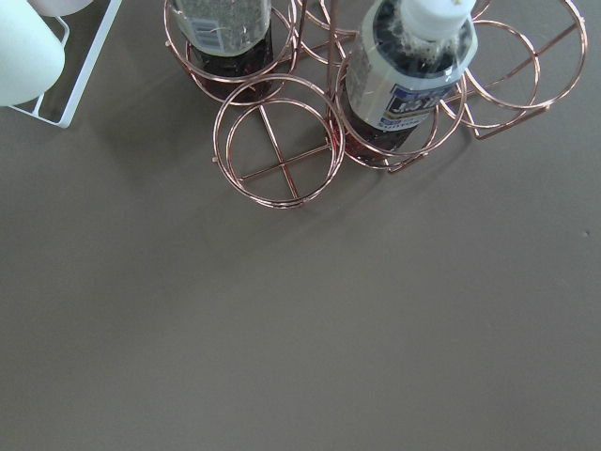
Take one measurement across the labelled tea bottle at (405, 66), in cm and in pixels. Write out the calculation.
Real size ~ 5.9 cm
Edges: (354, 49), (454, 83)
Size in the image = sqrt((454 - 354)**2 + (83 - 49)**2) = 106 px
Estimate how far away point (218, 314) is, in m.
0.401
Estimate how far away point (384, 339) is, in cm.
40.4
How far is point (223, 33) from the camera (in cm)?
27.7
